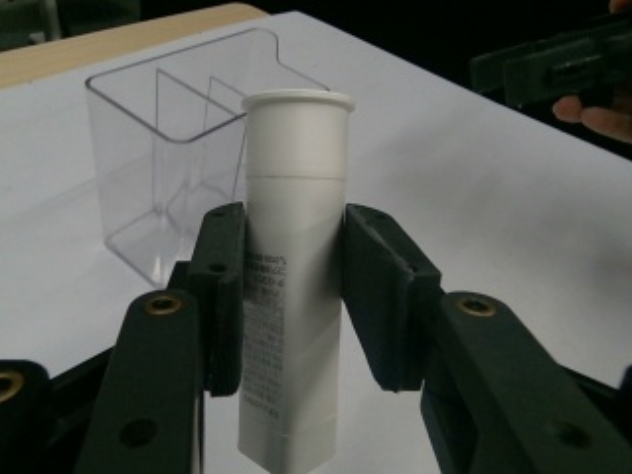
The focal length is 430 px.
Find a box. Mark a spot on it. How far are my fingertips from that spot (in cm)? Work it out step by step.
Where the fingertips would meet: pixel (302, 244), depth ≈ 11.2 cm
Box: pixel (164, 103), depth ≈ 22.0 cm
Ahead = object depth − fingertip depth = 22.0 − 11.2 = 10.8 cm
Right of the fingertips ≈ -6.1 cm
Down from the fingertips ≈ -7.1 cm
Total distance = √(ahead² + right² + down²) = √(10.8² + (-6.1)² + (-7.1)²) = 14.3 cm
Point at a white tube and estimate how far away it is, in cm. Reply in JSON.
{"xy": [297, 117], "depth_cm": 9.0}
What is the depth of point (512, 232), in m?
0.336
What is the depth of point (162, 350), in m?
0.061
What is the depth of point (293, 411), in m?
0.094
